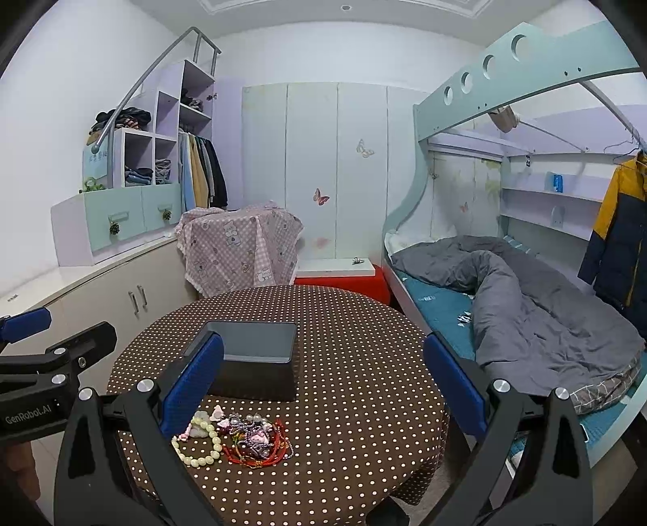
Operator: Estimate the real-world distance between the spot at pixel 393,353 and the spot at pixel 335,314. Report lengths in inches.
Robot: Roughly 6.4 inches
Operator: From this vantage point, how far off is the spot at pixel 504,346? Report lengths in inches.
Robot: Roughly 22.0 inches
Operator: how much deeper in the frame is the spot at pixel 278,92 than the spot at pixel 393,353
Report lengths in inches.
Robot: Roughly 48.3 inches
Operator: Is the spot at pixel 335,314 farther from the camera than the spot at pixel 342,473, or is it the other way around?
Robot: The spot at pixel 335,314
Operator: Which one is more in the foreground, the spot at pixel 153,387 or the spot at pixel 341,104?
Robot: The spot at pixel 153,387
